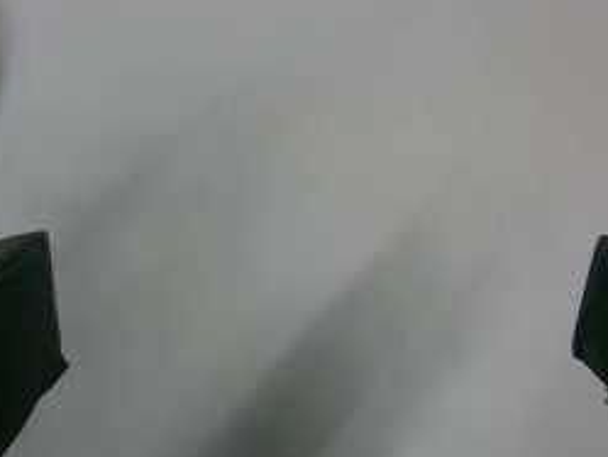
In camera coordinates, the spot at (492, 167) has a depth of 18.8 cm.
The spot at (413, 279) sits 17.0 cm from the camera.
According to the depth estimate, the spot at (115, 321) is 15.2 cm from the camera.
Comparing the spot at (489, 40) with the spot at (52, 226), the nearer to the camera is the spot at (52, 226).
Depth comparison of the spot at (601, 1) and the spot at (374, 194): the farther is the spot at (601, 1).
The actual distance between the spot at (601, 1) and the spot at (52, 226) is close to 22.7 cm.
